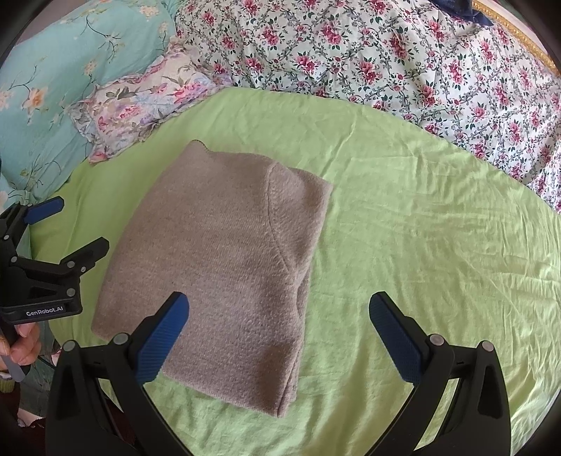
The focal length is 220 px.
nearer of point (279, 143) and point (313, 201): point (313, 201)
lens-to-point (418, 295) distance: 21.4 cm
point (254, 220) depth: 22.2 cm
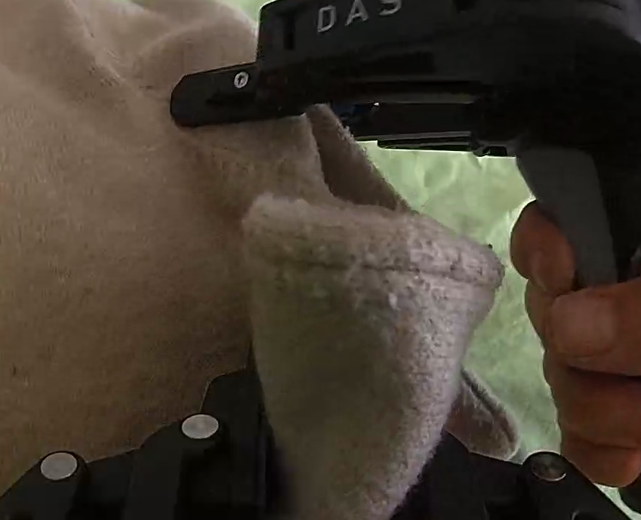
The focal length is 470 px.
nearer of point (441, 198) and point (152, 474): point (152, 474)
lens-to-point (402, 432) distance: 7.1 cm
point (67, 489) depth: 6.2 cm
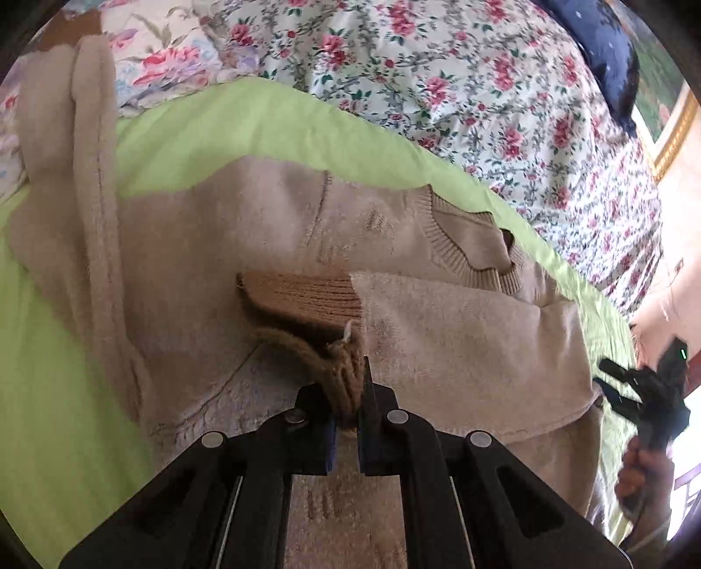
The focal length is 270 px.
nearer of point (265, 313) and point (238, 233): point (265, 313)
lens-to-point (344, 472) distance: 10.9 cm
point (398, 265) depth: 20.1 cm
